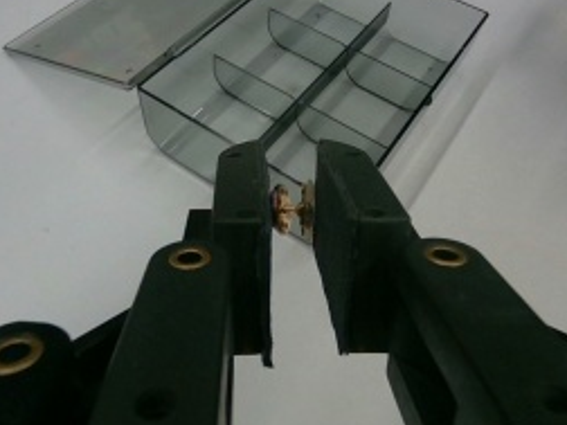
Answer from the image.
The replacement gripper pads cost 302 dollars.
How far away does the surface at (52,129) sit from the point where this was shot? Round it.
=> 28 cm
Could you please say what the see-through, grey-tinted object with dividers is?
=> It is a clear plastic compartment box with its lid open.
So how far away from us is the box seen at (320,50) in this picture? Round it.
=> 32 cm
The surface at (46,203) closer than the surface at (3,315)? Reply YES or NO.
=> NO
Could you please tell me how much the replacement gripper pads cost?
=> 302 dollars
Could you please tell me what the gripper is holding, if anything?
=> A small copper-coloured metal piece
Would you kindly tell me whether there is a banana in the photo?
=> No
